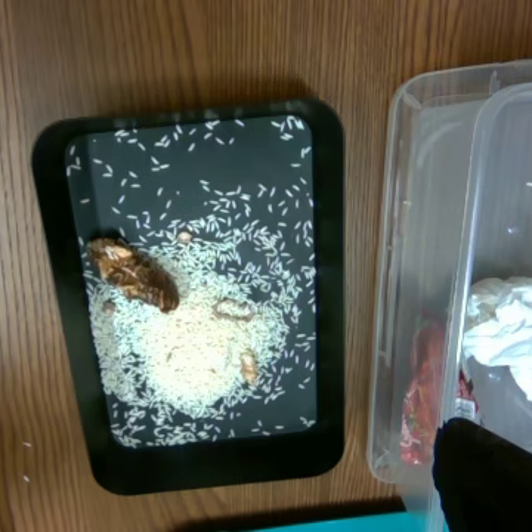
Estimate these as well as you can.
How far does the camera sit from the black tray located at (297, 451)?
394 millimetres
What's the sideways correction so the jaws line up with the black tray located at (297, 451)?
right 73 millimetres
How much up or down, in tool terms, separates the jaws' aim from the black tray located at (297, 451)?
down 238 millimetres
